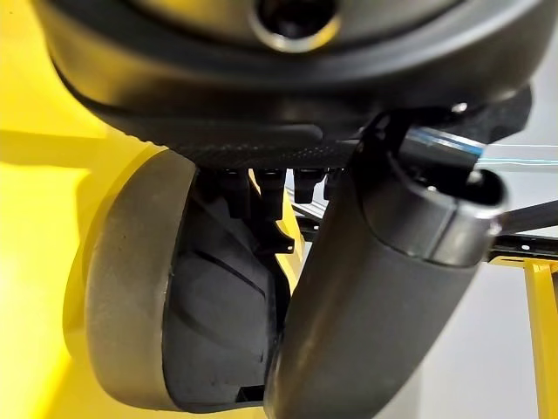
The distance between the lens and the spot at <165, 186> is 0.106 m.
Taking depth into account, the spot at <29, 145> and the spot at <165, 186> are 0.042 m apart.
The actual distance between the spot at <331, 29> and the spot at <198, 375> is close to 0.159 m.
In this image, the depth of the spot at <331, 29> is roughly 0.042 m.
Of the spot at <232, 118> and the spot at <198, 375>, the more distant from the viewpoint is the spot at <198, 375>.
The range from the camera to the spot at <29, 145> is 0.085 m.
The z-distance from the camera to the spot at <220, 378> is 0.153 m.
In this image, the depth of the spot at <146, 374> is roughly 0.096 m.
